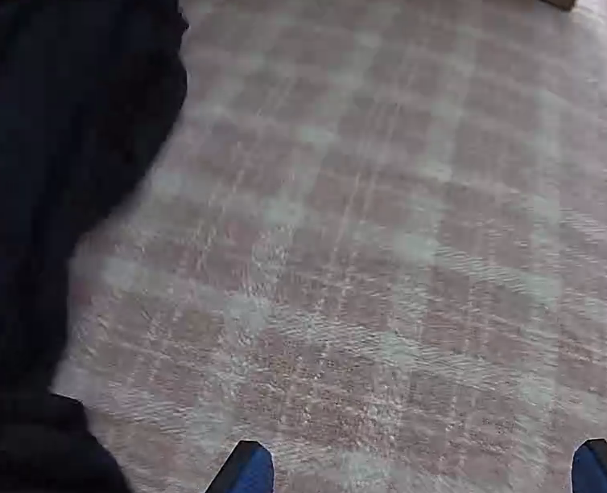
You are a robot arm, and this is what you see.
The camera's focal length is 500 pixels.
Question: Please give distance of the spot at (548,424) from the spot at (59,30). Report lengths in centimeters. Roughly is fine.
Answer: approximately 22 cm

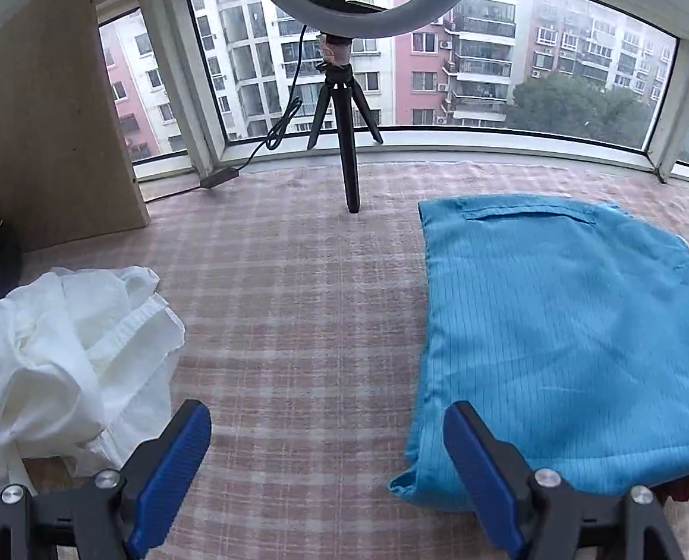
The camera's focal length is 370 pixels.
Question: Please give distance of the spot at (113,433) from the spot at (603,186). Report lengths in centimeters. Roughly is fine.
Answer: approximately 74 cm

